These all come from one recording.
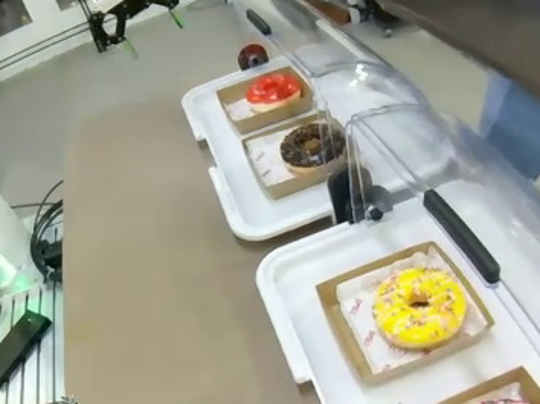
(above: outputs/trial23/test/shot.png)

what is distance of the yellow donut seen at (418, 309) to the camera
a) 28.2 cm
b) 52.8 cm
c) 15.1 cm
b)

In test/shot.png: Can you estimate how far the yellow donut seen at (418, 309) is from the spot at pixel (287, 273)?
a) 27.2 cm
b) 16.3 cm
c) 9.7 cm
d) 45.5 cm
b)

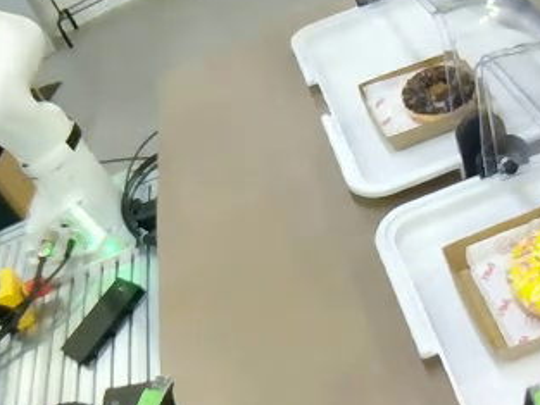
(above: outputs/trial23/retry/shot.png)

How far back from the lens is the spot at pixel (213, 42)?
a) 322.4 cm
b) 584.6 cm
a)

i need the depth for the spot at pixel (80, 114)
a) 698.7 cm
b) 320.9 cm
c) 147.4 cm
b)

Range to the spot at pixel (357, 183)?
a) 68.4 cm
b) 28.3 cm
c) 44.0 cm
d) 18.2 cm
a)

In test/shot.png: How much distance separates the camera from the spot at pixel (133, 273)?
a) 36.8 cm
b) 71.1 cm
b)

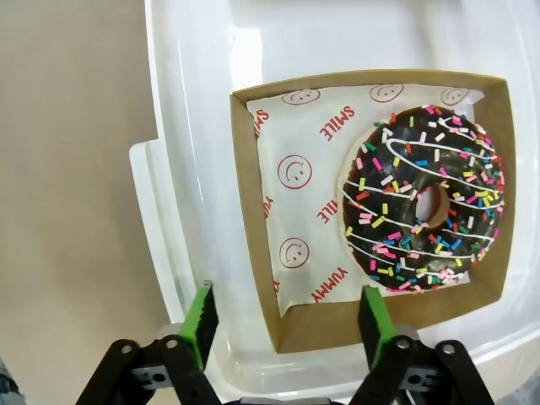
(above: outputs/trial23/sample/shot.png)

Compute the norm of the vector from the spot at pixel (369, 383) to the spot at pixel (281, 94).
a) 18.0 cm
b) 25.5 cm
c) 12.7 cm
c)

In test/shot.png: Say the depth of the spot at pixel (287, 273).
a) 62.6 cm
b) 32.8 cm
a)

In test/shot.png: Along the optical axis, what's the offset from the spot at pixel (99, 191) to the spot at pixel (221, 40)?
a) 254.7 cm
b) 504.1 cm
a)

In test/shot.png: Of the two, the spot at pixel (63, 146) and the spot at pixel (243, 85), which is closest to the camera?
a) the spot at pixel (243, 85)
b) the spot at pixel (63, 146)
a)

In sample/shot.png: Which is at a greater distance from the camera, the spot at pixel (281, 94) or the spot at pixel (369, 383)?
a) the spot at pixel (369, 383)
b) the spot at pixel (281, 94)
b)

